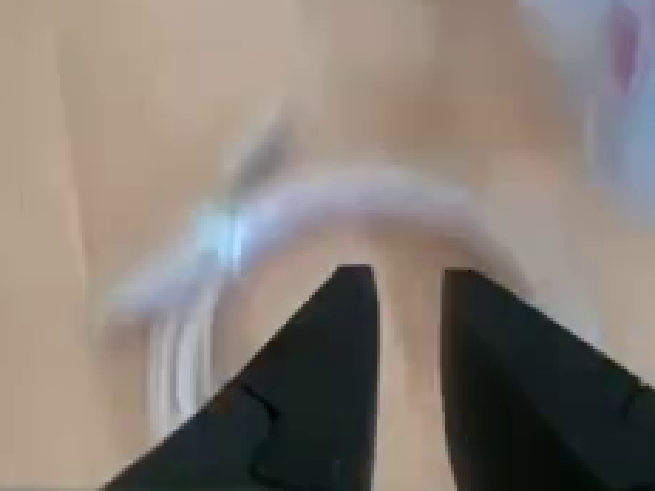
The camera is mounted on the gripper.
<question>Which one is more in the foreground, the spot at x=358, y=370 or the spot at x=18, y=483?</question>
<answer>the spot at x=358, y=370</answer>
<question>I need to know which of the spot at x=222, y=4 and the spot at x=63, y=370 is farther from the camera.</question>
<answer>the spot at x=222, y=4</answer>
<question>For this image, determine the depth of the spot at x=1, y=177. I need it in mm.</question>
<answer>approximately 308 millimetres</answer>
<question>Let me check the distance from the spot at x=12, y=475 to the spot at x=222, y=4. I need it in mm.</question>
<answer>approximately 181 millimetres</answer>
<question>Estimate the true distance between the spot at x=63, y=370 and the spot at x=18, y=483. I need it in mm.</question>
<answer>approximately 35 millimetres</answer>
<question>Figure out whether the spot at x=12, y=475 or the spot at x=474, y=58 is nearer the camera.</question>
<answer>the spot at x=12, y=475</answer>
